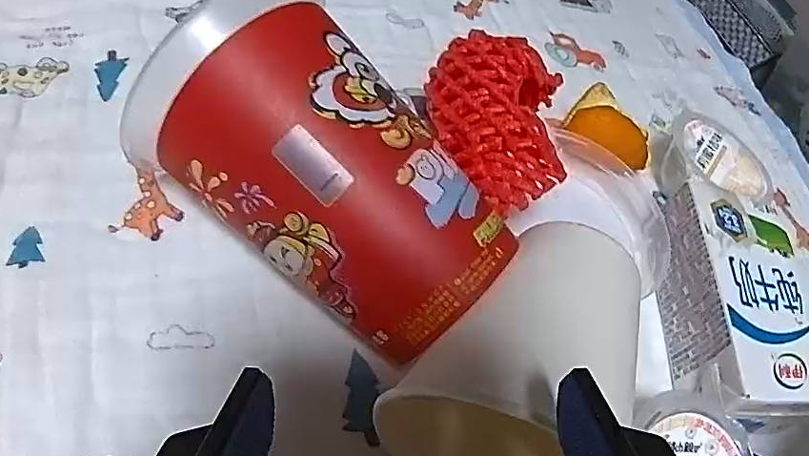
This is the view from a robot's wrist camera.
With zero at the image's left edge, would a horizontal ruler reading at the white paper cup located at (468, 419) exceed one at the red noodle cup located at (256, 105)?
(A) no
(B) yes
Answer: B
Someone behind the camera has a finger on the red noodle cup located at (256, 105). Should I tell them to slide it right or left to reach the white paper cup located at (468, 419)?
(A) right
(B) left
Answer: A
